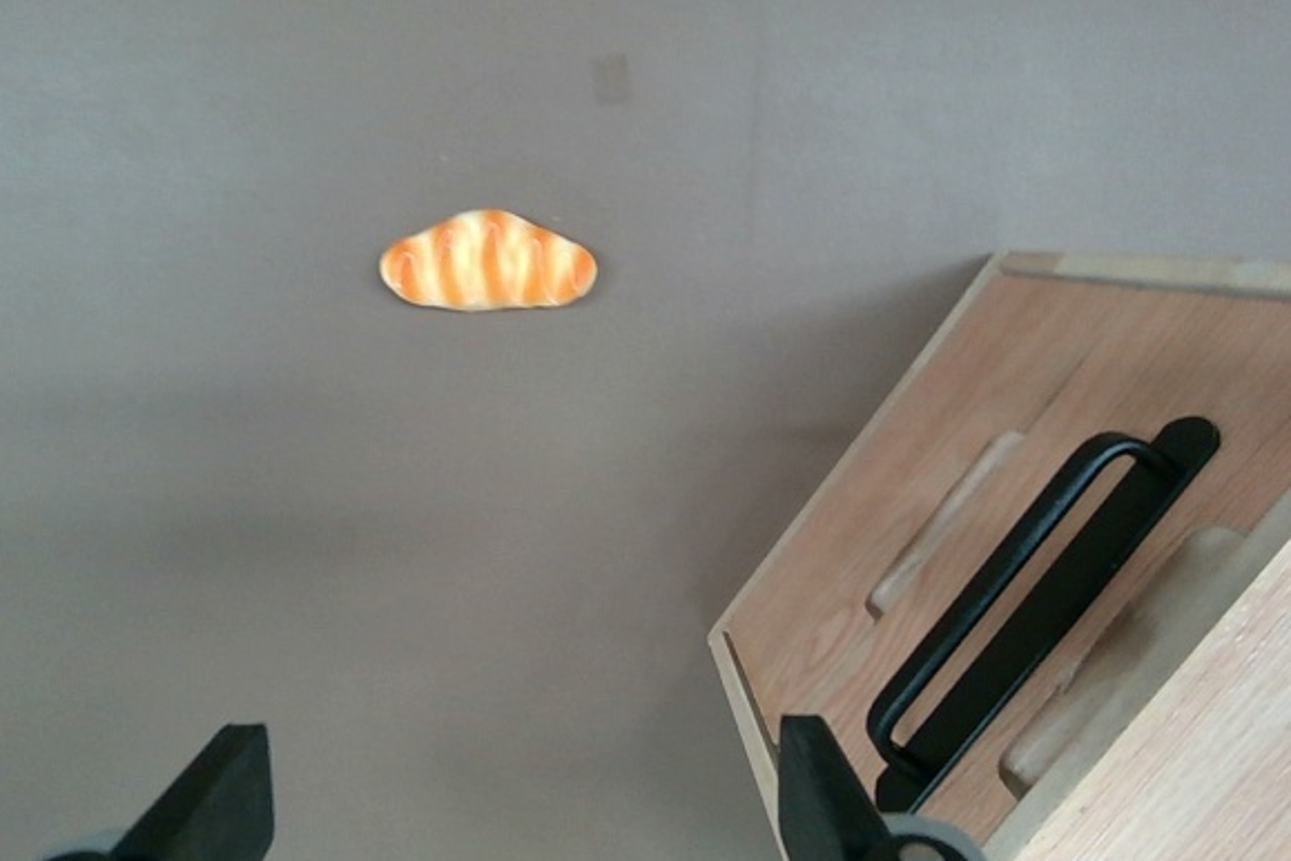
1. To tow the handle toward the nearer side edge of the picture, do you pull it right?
Yes
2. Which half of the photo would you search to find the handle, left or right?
Right
